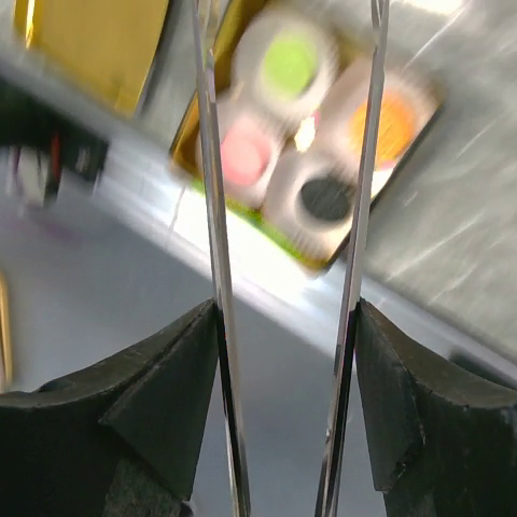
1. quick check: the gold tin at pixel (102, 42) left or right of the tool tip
left
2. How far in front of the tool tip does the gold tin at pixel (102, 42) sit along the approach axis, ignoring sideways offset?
around 35.0 centimetres
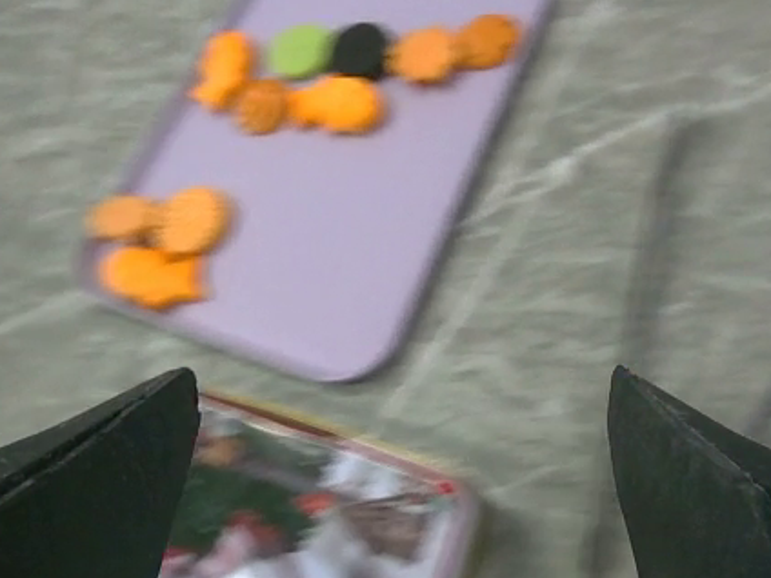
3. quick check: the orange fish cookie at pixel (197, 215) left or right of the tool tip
left
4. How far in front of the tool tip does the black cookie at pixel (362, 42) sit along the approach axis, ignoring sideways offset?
around 33.9 centimetres
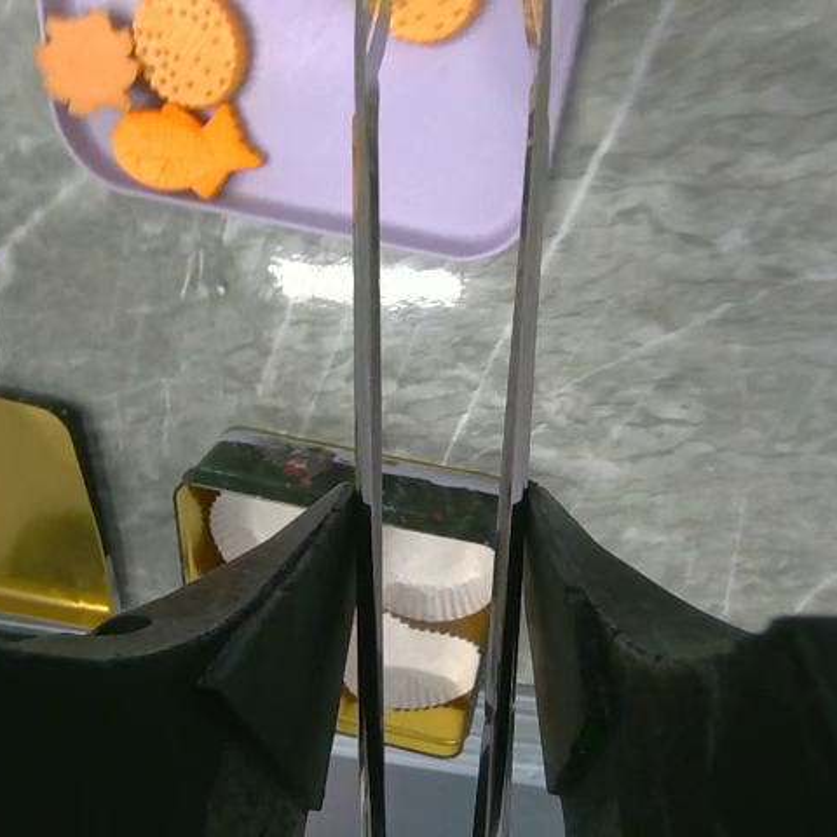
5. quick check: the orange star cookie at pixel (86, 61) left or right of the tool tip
left
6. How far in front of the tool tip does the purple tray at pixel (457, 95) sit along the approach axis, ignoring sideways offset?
around 20.3 centimetres
